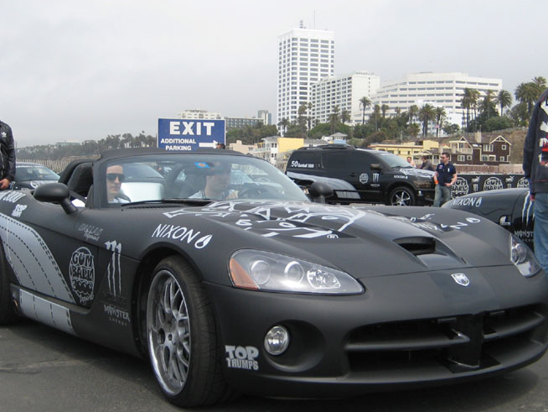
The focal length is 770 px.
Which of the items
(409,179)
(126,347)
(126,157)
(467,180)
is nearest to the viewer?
(126,347)

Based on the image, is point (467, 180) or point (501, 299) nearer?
point (501, 299)

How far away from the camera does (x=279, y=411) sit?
3445 mm

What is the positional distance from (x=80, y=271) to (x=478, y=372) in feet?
7.30

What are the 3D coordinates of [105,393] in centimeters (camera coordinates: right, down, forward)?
(-81, 90, 377)

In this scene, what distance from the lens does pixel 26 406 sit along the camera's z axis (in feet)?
11.8

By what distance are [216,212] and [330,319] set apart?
1045mm

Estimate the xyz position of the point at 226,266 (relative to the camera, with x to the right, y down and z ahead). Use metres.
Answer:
(-0.20, 0.25, 3.28)

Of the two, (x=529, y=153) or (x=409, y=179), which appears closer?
(x=529, y=153)

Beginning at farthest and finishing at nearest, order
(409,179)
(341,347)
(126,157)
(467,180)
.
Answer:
(409,179)
(467,180)
(126,157)
(341,347)

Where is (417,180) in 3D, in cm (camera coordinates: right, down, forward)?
(361, -63, 1933)

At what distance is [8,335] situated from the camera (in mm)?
5161

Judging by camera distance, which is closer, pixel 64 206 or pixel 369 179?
pixel 64 206

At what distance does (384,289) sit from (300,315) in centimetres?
38

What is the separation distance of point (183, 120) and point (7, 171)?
1619 cm

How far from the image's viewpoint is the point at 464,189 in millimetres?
16641

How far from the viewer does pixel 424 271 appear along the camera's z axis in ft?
11.0

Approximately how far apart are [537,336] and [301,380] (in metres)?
1.28

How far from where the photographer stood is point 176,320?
140 inches

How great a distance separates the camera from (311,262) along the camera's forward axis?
10.7 feet

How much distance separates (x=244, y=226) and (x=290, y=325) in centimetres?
63

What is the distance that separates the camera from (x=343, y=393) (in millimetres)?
3094

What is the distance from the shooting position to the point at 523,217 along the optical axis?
5.65 meters
